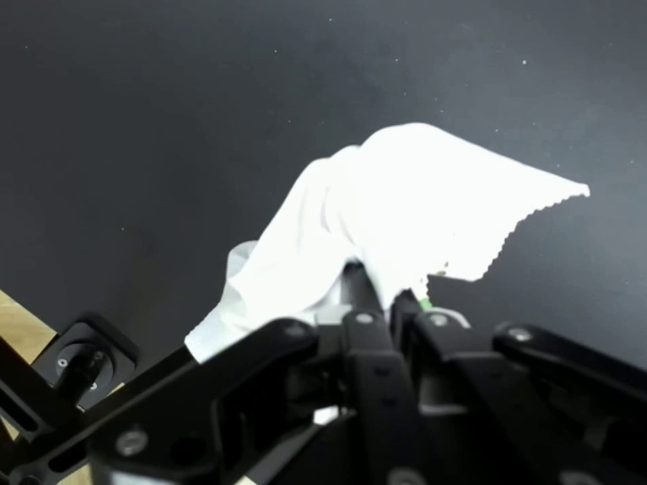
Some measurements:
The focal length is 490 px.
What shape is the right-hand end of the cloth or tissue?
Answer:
It tapers to a pointed corner, with a jagged, zigzag edge below it.
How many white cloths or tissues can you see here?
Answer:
Just one.
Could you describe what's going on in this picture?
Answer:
A black mechanical gripper reaches in from the bottom of the view and appears to be holding a crumpled white cloth or tissue. Beneath it is a dark surface dotted with small pale specks. A bit of light wood-coloured material shows at the lower left.
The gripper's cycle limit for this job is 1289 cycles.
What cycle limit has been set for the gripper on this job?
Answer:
The gripper's limit is 1289 cycles.
Which is the more faraway one, the spot at (309, 373) or the white towel at (410, 196)? Reply in plain English.
Answer:
Farther: the white towel at (410, 196)
How far from the camera would you say the spot at (297, 254) is (meters)? Reply in plain English.
Answer:
0.165 meters.
